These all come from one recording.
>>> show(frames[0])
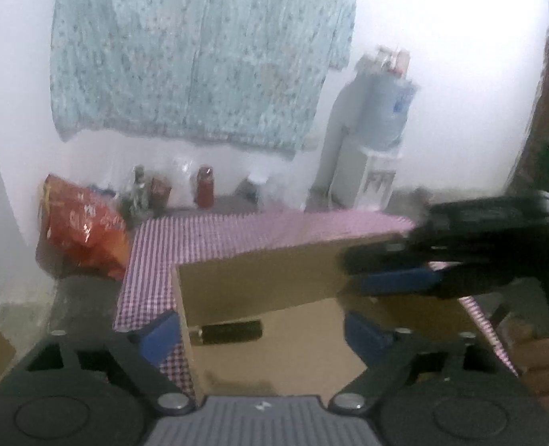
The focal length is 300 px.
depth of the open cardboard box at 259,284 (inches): 14.2
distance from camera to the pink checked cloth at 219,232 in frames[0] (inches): 21.0
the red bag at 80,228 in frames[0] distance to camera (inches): 31.8
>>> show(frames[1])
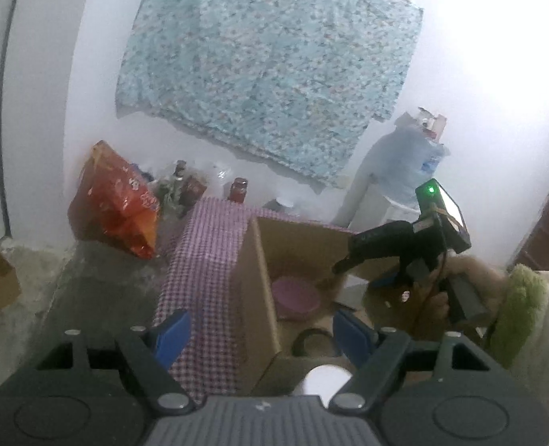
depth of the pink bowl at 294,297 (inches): 15.6
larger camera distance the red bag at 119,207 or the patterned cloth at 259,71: patterned cloth
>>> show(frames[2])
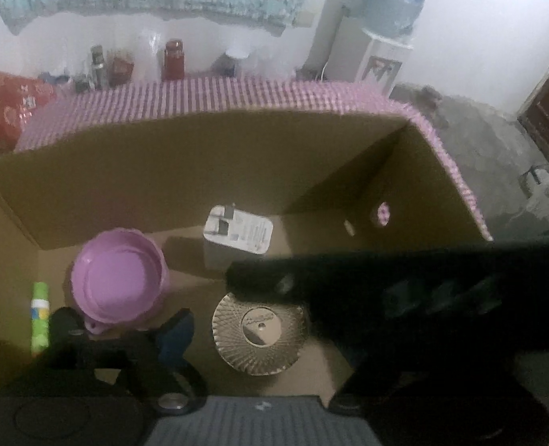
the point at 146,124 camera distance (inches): 6.0
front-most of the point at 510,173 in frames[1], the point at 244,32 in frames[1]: point at 244,32 in frames[1]
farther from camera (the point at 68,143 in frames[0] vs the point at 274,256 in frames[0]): point at 68,143 in frames[0]
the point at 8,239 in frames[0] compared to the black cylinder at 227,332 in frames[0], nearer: black cylinder at 227,332 in frames[0]
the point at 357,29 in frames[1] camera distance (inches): 47.7
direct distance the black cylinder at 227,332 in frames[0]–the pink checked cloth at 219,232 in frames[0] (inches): 8.9
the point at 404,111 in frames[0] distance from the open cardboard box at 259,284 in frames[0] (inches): 51.4
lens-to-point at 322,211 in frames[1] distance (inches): 68.9
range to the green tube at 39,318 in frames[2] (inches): 5.9
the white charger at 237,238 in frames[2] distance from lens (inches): 7.4
